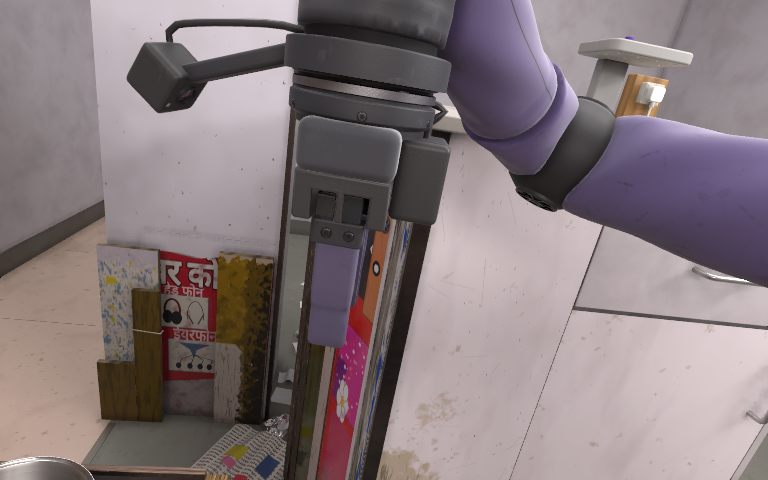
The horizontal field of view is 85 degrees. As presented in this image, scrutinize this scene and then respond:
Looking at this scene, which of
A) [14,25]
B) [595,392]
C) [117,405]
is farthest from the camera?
[14,25]

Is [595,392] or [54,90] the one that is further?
[54,90]

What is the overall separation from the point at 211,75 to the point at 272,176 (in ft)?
2.918

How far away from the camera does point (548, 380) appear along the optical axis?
28.17 inches

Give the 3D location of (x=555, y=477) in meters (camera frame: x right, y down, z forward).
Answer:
(0.331, 0.459, 0.806)

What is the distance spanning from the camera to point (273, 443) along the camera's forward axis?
3.985 feet

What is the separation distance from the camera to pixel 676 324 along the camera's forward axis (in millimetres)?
699

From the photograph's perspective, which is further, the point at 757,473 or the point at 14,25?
the point at 14,25

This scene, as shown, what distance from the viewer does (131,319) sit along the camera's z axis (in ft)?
3.708

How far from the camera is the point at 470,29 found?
186 millimetres

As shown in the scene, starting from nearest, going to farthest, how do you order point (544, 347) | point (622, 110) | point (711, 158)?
point (711, 158), point (544, 347), point (622, 110)

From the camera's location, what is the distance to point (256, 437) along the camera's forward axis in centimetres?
122.9

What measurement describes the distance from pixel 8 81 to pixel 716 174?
238.7 cm

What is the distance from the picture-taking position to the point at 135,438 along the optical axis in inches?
46.52

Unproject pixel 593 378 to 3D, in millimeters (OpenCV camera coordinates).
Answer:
(364, 241, 724)

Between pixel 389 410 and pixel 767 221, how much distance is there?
605 mm

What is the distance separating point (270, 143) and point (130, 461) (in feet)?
3.034

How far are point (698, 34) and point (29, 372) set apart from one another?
359.7cm

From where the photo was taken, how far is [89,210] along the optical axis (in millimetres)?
2425

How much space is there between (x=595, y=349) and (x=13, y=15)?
241.0 cm

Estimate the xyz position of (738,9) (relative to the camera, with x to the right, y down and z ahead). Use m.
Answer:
(1.896, -1.233, 2.229)

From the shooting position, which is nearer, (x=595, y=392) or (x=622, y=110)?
(x=595, y=392)

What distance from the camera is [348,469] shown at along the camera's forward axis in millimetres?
804
